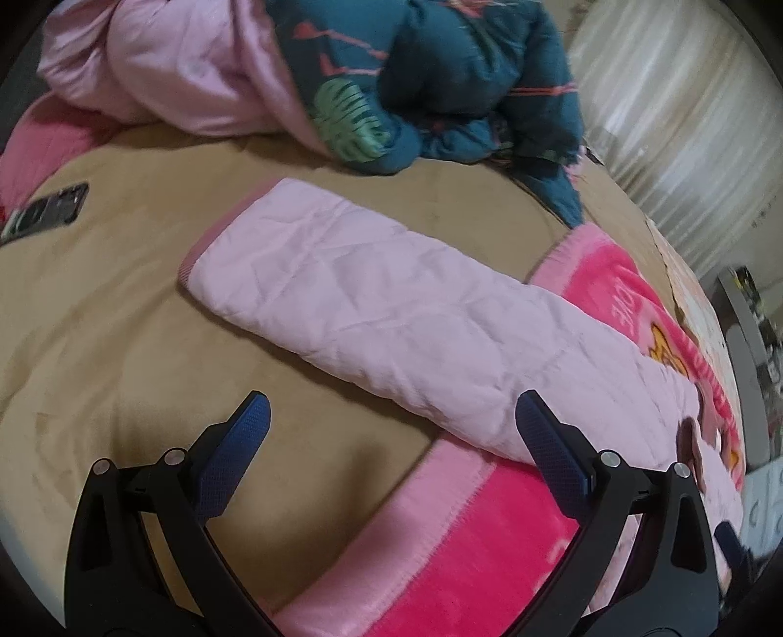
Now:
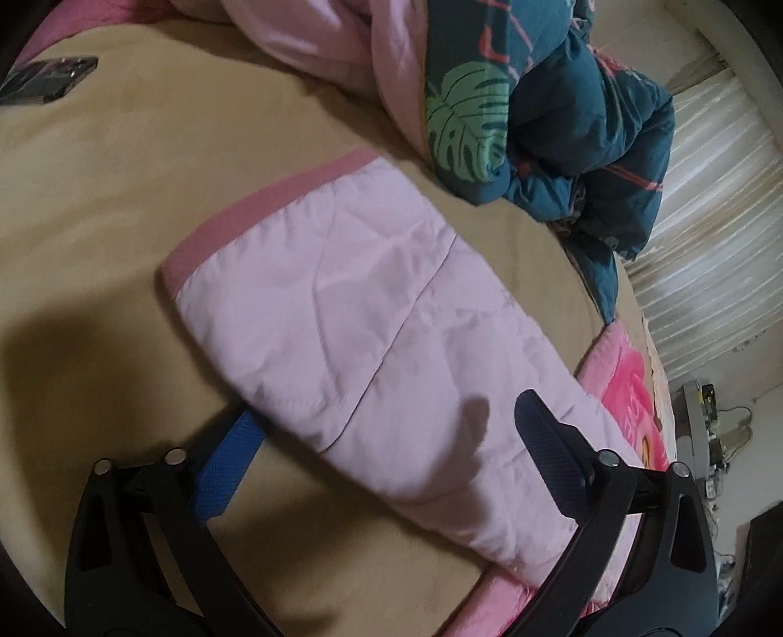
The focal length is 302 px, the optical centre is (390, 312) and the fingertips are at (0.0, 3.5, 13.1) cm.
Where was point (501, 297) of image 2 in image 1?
[389, 233]
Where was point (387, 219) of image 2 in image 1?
[288, 213]
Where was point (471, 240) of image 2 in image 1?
[368, 203]
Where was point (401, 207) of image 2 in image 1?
[297, 202]
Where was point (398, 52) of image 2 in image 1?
[279, 99]
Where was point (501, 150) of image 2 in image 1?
[382, 128]
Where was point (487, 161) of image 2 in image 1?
[371, 143]
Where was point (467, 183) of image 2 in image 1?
[369, 163]
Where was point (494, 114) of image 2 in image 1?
[355, 110]
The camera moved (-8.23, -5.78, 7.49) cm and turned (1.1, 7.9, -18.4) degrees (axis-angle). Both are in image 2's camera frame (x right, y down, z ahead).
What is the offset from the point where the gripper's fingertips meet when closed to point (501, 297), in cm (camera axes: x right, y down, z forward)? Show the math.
Same point in image 1: (389, 233)
Lens distortion: small
Without the rotation = (389, 233) rotated by (-1.1, -7.9, 18.4) degrees = (372, 236)
Shift in x = 372 − 501 = -129 px
Pixels from centre = 372 − 390 = -18 px
Depth = (focal length × move right − pixels from centre × move ahead) ÷ shift = (302 × (-8.23) − (-18) × 7.49) ÷ (-129) = (-2485.46 − (-134.82)) ÷ (-129) = -2350.64 ÷ (-129) = 18.2 cm
Right of the camera ≈ 7.0 cm
Down from the camera ≈ -0.9 cm
Offset = (right, down, depth) − fingertips = (7.0, -0.9, 18.2) − (0.0, 3.5, 13.1) = (7.0, -4.4, 5.1) cm
If I closed now, would that point be between the fingertips? no
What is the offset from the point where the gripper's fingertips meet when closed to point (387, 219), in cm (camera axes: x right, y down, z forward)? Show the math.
Same point in image 1: (288, 213)
Lens distortion: too large to triangulate
Depth by eye ≈ 14.5 cm
Right of the camera = (x − centre x) × depth ÷ focal length = (387 − 390) × 14.5 ÷ 302 = -0.1 cm
Down from the camera = (y − centre y) × depth ÷ focal length = (219 − 312) × 14.5 ÷ 302 = -4.5 cm
Offset = (right, down, depth) − fingertips = (-0.1, -4.5, 14.5) − (0.0, 3.5, 13.1) = (-0.1, -8.0, 1.4) cm
If I closed now, would that point be between the fingertips? no
